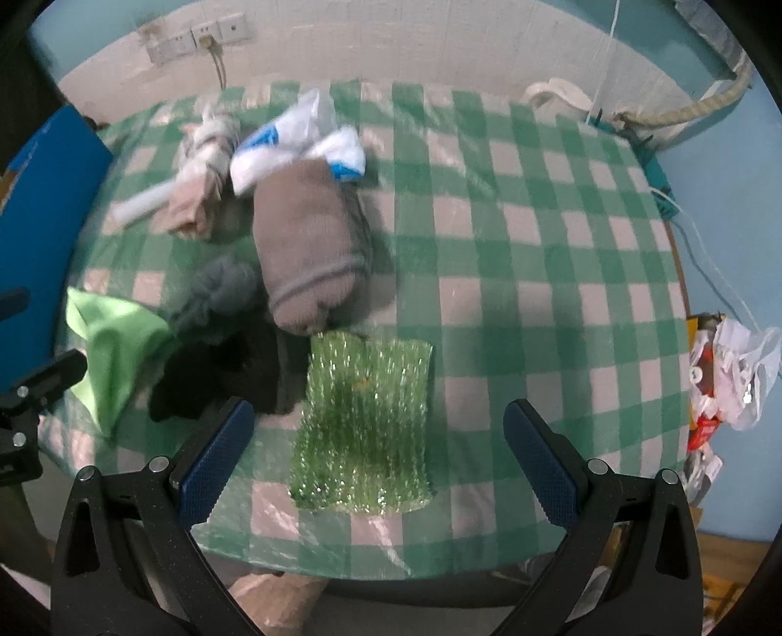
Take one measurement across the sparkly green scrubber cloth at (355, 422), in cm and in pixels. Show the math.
True span ≈ 7.4 cm
Endpoints: (302, 419), (425, 427)
Span in the image = √((425 - 302)² + (427 - 419)²) = 123 px
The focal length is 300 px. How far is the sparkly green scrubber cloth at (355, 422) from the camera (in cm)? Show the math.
Distance from the camera = focal length · true span / span in the image = 300 · 7.4 / 123 = 18.0 cm
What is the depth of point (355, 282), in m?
0.154
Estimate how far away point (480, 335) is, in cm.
19.8
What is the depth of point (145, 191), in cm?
19.0
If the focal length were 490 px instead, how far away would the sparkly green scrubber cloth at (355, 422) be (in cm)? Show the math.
Distance from the camera = focal length · true span / span in the image = 490 · 7.4 / 123 = 29.5 cm
